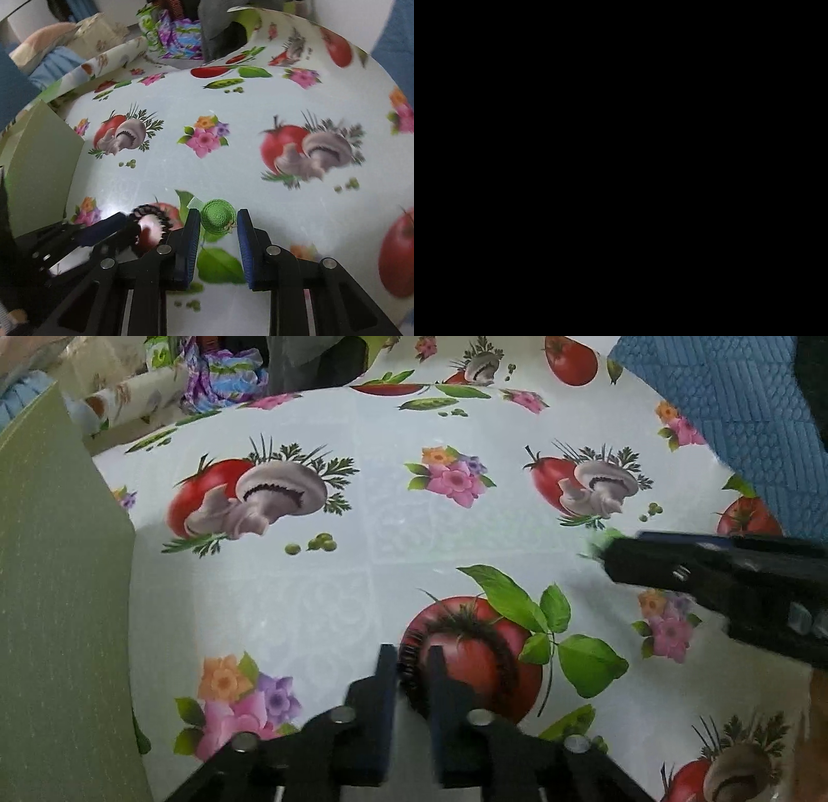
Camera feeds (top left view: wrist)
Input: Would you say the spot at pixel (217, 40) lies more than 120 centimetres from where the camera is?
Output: No.
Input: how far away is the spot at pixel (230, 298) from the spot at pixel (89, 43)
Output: Just about 84.0 centimetres.
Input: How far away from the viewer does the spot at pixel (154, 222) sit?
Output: It's about 17.9 centimetres away.
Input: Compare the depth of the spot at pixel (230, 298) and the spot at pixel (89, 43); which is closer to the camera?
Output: The spot at pixel (230, 298) is the nearer one.
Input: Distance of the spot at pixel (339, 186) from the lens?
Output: 13.8 centimetres, roughly.
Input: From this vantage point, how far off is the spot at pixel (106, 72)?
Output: 42.4 centimetres.
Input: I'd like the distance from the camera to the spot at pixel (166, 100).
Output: About 25.2 centimetres.
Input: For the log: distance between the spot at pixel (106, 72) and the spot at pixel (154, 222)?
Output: Looks like 46.8 centimetres.
